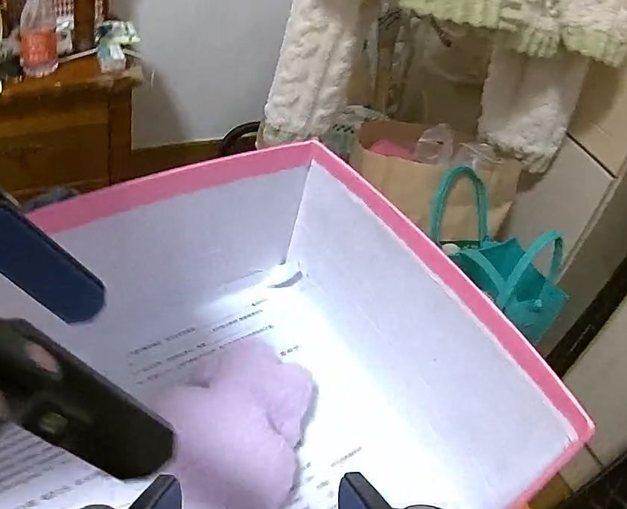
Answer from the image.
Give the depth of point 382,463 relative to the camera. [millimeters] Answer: Maybe 286 mm.
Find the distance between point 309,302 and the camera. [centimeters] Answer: Maybe 34.7 cm.
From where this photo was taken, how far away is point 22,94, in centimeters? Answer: That's 81.5 cm.
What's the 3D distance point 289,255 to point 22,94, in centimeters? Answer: Roughly 71.1 cm in a straight line.
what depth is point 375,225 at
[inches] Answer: I'd say 11.1 in.
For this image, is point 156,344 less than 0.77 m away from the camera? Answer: yes
